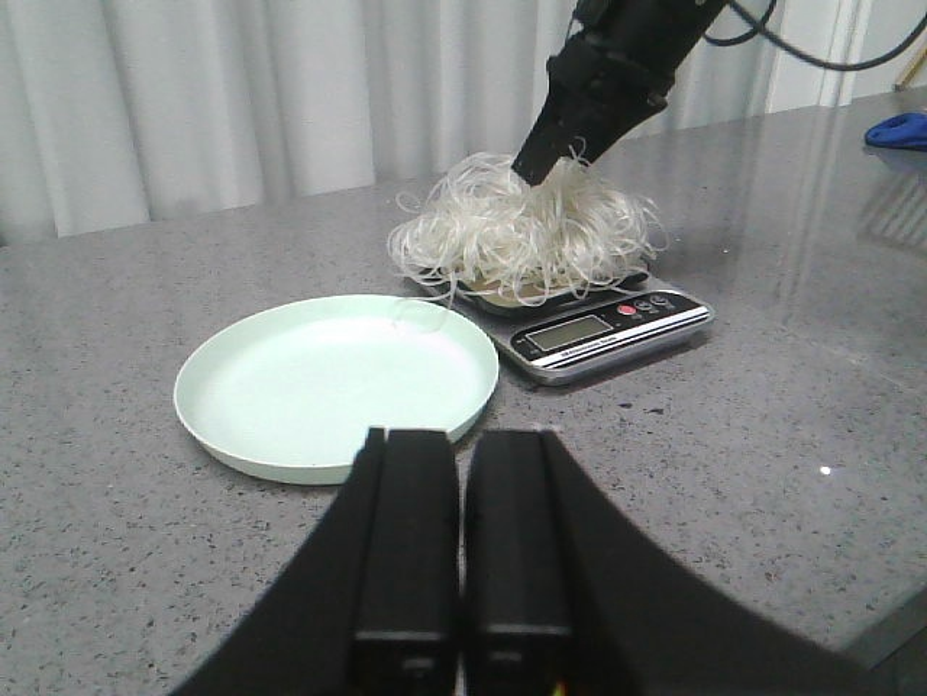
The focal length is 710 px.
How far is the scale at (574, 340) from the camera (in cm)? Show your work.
Real span ≈ 14.4 cm
Edge pixels: (494, 340), (711, 320)
Apparent span = √((711 − 494)² + (340 − 320)²) = 218 px
Distance from the camera = focal length × real span ÷ apparent span = 710 × 14.4 ÷ 218 = 46.9 cm
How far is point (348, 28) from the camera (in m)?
0.73
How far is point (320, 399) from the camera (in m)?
0.41
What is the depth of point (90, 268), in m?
0.60
